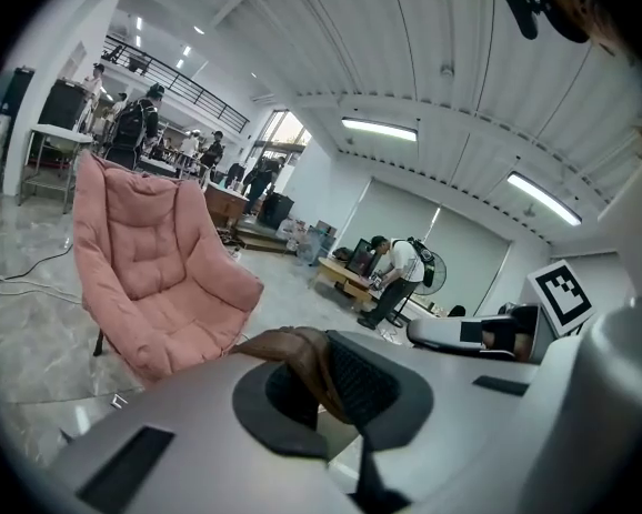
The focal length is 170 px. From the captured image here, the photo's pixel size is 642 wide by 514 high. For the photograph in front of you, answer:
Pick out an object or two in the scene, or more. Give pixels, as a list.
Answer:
- brown strap [300, 360]

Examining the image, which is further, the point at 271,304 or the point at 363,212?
the point at 363,212

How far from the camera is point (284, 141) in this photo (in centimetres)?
453.2

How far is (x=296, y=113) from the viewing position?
8.267 ft

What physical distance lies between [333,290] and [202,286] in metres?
2.365

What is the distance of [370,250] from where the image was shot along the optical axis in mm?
2792

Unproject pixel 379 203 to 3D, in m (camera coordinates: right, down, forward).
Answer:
(1.336, -1.221, 3.612)

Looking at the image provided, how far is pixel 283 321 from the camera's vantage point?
4.817 ft

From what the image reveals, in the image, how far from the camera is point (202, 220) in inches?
28.54

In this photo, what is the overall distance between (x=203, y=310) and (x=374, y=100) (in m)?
2.822

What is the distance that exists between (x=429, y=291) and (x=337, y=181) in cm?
322.4

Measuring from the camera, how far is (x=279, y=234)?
12.170 feet

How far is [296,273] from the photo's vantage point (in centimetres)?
275.6

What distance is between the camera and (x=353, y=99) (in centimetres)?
181.8

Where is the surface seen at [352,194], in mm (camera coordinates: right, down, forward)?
(754, -1485, 3802)

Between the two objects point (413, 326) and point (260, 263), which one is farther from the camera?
point (260, 263)

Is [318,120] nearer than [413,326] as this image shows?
No

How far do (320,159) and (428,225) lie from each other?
10.549 feet
